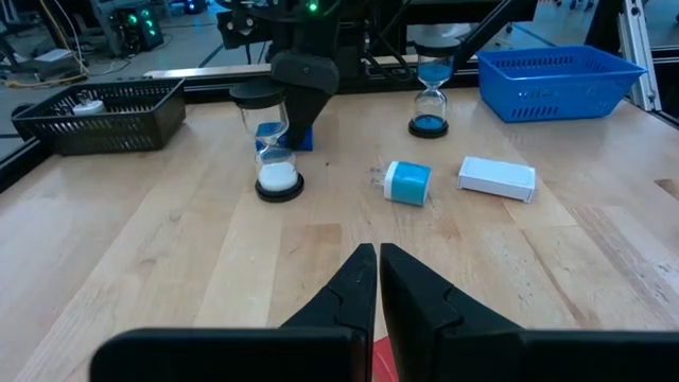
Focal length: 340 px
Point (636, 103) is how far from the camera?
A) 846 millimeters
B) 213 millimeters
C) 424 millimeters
C
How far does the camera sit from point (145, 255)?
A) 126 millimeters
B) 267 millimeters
B
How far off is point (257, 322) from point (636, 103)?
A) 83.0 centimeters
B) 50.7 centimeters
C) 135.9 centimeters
B
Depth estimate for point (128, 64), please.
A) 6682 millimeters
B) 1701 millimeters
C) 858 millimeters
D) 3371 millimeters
D
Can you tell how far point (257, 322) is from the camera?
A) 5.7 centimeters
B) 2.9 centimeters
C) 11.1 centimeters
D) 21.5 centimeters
D
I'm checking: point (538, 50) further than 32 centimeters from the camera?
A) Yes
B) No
A
